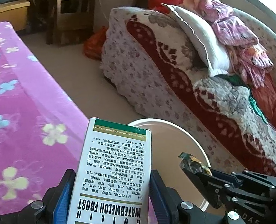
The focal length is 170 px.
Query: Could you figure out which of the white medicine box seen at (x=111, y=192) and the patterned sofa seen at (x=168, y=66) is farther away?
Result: patterned sofa
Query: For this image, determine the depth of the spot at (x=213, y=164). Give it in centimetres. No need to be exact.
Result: 67
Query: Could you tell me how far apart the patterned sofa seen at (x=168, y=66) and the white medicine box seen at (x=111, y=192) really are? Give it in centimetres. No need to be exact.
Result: 64
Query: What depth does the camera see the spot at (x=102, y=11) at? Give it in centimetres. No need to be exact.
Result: 131
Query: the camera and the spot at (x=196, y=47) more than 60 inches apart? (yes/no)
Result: no
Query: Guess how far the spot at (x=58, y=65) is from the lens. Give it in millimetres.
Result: 1059
